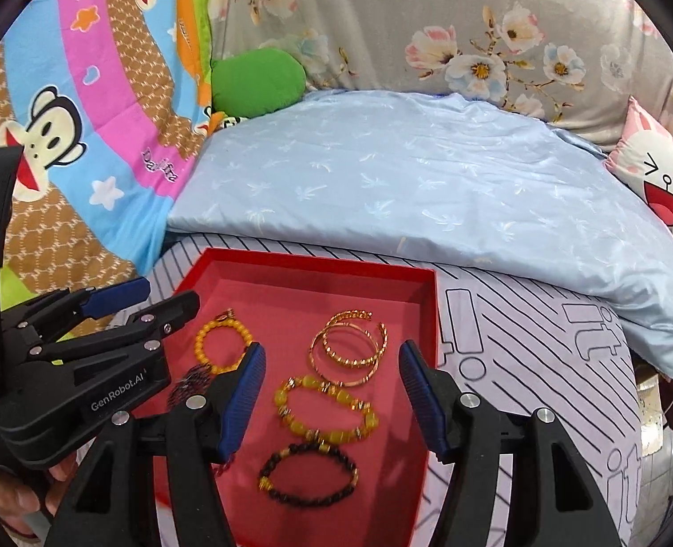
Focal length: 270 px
Query: Which sits closer to the camera, the spot at pixel 325,323 or the spot at pixel 545,172, in this frame?
Result: the spot at pixel 325,323
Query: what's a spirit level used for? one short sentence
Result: it checks whether a surface is level or upright.
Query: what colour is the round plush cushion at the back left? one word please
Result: green
Query: Find the distance between the red tray at 433,319 and the striped bedsheet at 531,358. Use cm.
Result: 12.0 cm
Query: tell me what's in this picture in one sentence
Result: a black gripper is held over a tray of bracelets and bangles on a bed, with patterned fabrics and cushions behind it.
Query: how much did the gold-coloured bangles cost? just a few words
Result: can't tell from a photo
